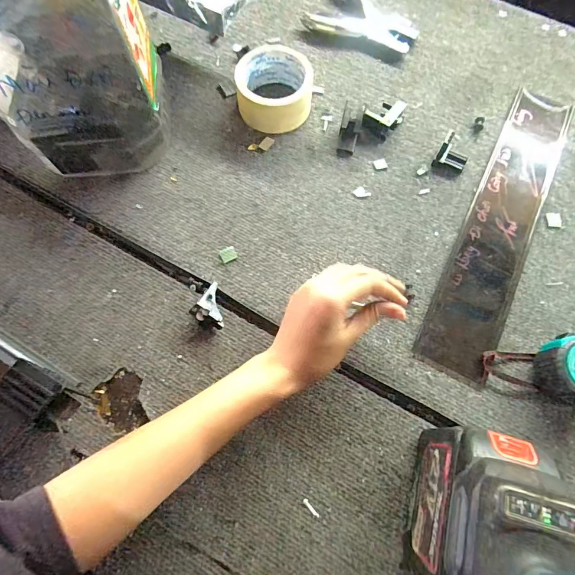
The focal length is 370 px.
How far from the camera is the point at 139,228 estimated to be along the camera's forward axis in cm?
42.4

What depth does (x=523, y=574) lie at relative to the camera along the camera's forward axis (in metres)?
0.201

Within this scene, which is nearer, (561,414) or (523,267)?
(561,414)

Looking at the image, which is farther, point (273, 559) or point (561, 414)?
point (561, 414)

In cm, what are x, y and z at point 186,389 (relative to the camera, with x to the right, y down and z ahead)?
(-10.0, 10.1, 36.9)

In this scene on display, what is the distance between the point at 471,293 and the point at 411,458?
0.181 metres

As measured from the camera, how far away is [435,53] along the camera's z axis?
53.7 centimetres

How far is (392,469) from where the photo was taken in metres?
0.342

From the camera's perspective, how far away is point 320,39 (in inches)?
21.26

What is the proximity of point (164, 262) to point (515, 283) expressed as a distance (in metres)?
0.385

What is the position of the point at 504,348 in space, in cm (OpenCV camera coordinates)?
(22.4, 6.2, 38.2)

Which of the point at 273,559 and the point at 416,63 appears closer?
the point at 273,559

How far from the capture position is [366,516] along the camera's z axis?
32.9cm

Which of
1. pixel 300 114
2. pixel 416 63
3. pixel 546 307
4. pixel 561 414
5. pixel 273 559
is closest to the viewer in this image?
pixel 273 559

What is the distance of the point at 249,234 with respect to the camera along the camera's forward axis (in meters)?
0.423

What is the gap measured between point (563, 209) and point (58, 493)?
1.887 ft

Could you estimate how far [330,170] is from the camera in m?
0.457

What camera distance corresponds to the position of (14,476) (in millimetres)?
342

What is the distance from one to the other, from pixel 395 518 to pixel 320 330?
0.608 ft

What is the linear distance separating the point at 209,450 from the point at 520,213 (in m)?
0.428

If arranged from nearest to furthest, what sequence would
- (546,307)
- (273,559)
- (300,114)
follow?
1. (273,559)
2. (546,307)
3. (300,114)

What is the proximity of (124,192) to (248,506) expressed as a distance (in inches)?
14.32

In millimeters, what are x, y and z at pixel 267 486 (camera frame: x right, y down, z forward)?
(-18, 181, 337)
